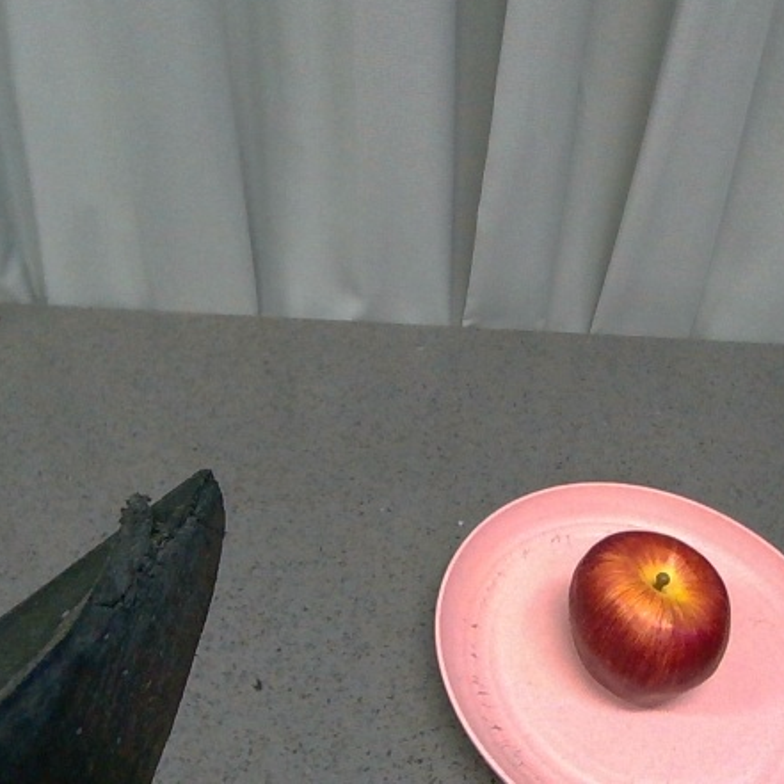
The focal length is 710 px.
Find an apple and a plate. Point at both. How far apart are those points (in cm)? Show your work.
Apple: pixel (651, 614), depth ≈ 33.5 cm
Plate: pixel (777, 713), depth ≈ 36.8 cm
Offset across the image ≈ 9.9 cm
Depth offset = 36.8 - 33.5 = 3.3 cm
Straight-line distance = √(offset across the image² + depth offset²) = √(9.9² + 3.3²) = 10.4 cm
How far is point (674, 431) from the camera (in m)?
0.579
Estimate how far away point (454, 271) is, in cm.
67.0
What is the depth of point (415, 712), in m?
0.362
